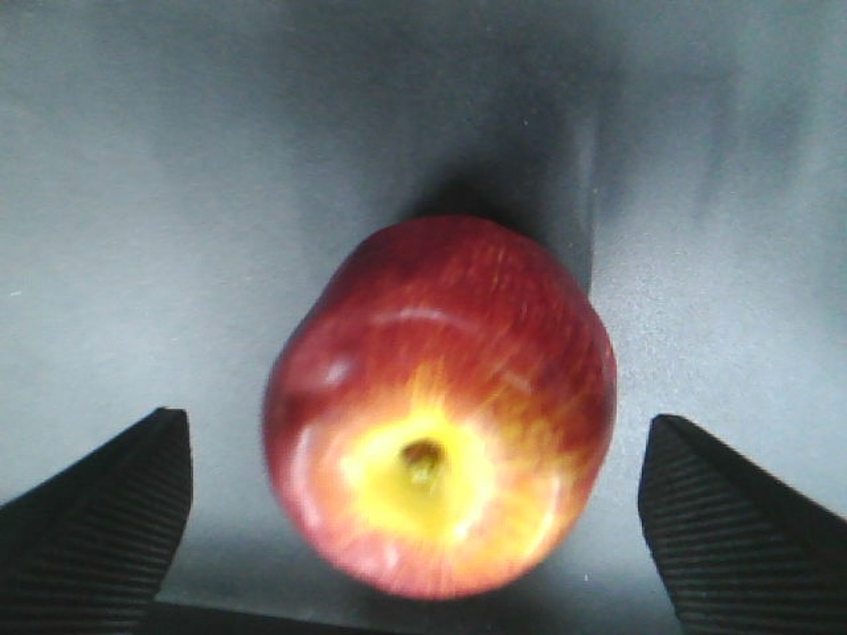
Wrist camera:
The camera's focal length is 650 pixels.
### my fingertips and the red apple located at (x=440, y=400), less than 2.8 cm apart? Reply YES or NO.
YES

